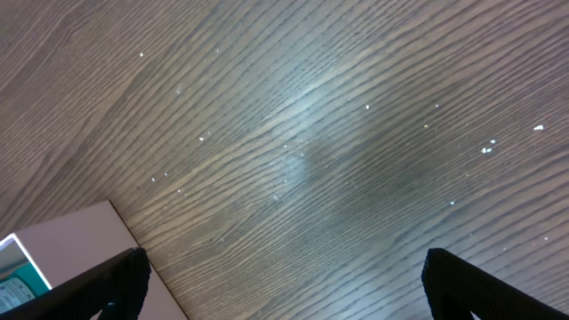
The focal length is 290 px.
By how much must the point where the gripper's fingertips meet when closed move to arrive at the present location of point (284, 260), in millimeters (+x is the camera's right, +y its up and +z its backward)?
(3, -72, -208)

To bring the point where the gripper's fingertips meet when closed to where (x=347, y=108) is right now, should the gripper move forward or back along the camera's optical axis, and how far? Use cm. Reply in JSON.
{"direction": "forward", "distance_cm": 17.5}

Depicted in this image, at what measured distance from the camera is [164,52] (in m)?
0.30

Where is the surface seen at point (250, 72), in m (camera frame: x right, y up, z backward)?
(-0.031, 0.085, -0.284)

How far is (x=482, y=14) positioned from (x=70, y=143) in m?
0.44

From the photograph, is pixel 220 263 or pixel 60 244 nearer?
pixel 60 244

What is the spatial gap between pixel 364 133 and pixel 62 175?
0.35m

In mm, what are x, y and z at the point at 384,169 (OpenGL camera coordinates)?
(96, -10, -271)

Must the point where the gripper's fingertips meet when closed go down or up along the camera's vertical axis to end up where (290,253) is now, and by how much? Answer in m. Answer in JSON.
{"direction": "down", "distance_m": 0.064}

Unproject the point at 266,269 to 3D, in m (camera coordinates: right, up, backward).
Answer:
(-0.017, -0.119, -0.308)

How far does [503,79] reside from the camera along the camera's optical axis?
24.2 cm

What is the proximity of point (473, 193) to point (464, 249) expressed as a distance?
54 millimetres

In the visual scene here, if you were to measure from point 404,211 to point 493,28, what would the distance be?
17.2 centimetres

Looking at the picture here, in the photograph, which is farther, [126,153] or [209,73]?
[126,153]

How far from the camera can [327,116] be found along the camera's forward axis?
0.27 metres

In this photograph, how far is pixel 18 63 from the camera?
336 millimetres

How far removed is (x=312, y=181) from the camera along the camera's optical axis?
0.938 ft

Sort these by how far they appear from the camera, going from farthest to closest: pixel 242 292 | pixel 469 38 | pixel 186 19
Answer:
pixel 242 292
pixel 186 19
pixel 469 38

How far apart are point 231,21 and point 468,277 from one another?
28.2 cm

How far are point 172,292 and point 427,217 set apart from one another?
290 millimetres

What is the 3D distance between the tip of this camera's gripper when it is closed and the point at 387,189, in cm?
20.4

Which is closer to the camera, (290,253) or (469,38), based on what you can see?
(469,38)

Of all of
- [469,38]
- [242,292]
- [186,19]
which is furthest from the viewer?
[242,292]

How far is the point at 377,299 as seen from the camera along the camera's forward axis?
0.29 metres

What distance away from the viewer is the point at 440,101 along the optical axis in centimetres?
25.4

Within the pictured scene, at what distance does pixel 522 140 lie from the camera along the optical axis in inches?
9.64

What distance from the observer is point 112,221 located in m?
0.32
